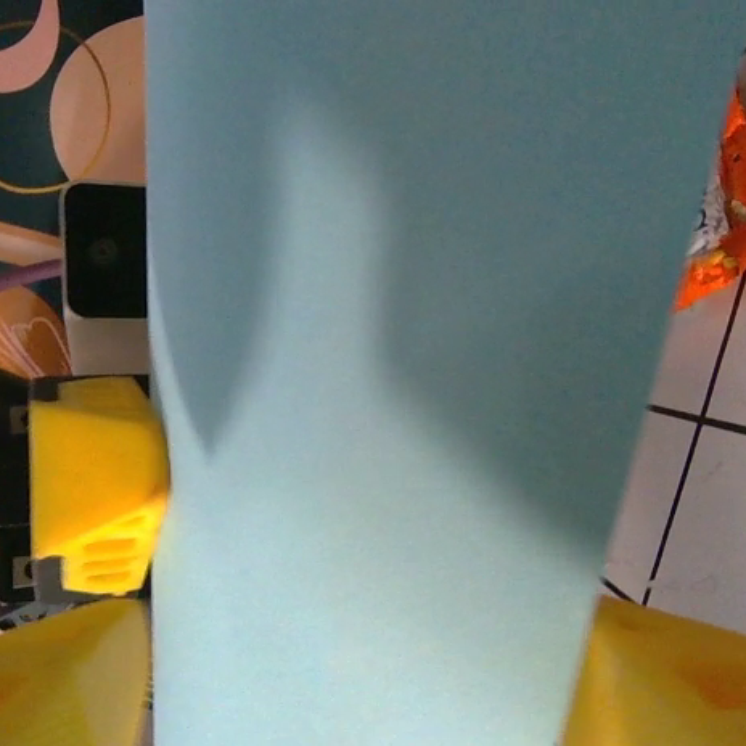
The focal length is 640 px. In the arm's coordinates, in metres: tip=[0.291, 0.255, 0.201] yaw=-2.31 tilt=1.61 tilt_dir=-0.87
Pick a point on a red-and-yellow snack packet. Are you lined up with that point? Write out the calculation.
Red-and-yellow snack packet: pixel (729, 217)
Where the gripper would land if lowered straight down: right of the image
Error right in the image ≈ 0.098 m, ignoring height (the point only appears left of the landing spot because of the viewpoint)
Error up in the image ≈ 0.231 m
Image right, in the arm's axes = (cos(yaw), sin(yaw)) = (cos(-2.31), sin(-2.31)) = (-0.674, -0.739)
Image up, in the arm's axes = (-sin(yaw), cos(yaw)) = (0.739, -0.674)
Move = error right × image right + error up × image up = 0.098 × (-0.674, -0.739) + 0.231 × (0.739, -0.674) = (0.105, -0.228) m
New position = tip + move = (0.291, 0.255) + (0.105, -0.228) = (0.396, 0.027) m
Length of the move = √(0.105² + (-0.228)²) = 0.251 m
Lined up (within 0.02 m)? 0.251 ≥ 0.02, so no
